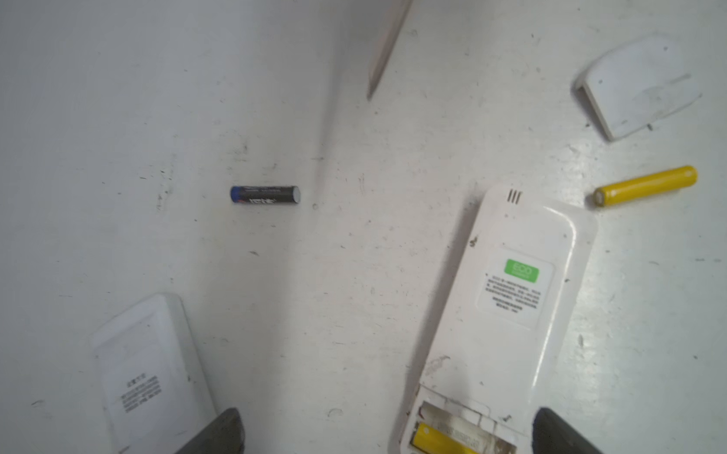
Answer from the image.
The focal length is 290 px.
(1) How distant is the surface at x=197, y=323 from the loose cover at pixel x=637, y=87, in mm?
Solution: 283 millimeters
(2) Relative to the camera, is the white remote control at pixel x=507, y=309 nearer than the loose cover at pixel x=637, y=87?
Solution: yes
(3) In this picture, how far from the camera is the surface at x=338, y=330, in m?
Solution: 0.163 meters
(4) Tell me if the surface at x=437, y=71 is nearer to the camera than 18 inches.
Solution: yes
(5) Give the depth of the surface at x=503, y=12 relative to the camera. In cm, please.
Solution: 18.8 centimeters
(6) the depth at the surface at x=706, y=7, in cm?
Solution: 16.2 centimeters
